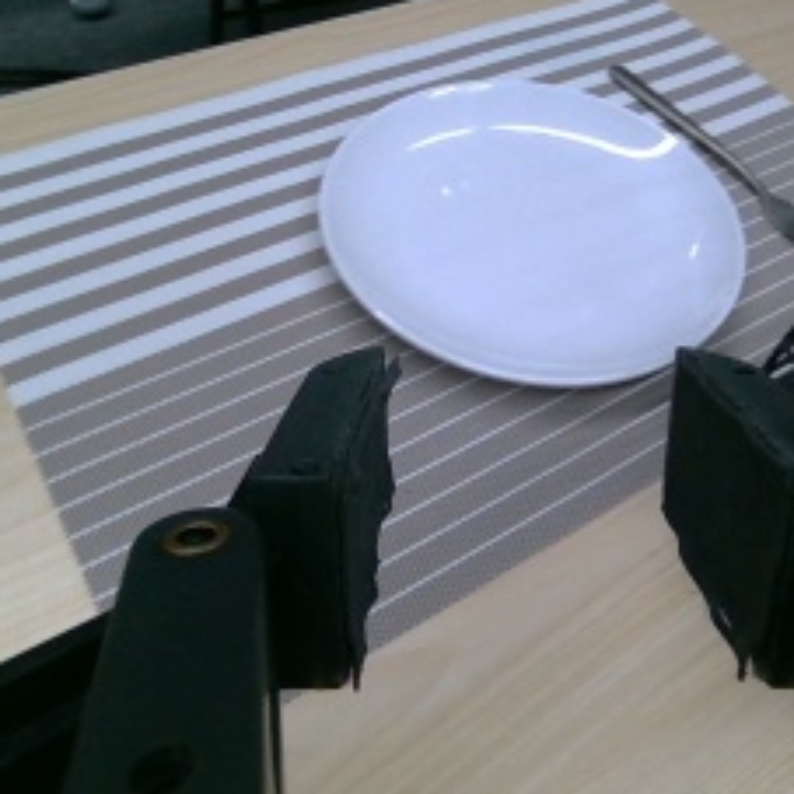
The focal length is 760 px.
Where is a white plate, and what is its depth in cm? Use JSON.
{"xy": [533, 229], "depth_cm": 36.9}
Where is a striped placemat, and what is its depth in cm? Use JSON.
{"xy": [155, 295], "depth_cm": 33.0}
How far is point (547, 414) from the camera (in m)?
0.315
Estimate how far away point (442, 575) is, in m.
0.271
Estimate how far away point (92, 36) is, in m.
1.497
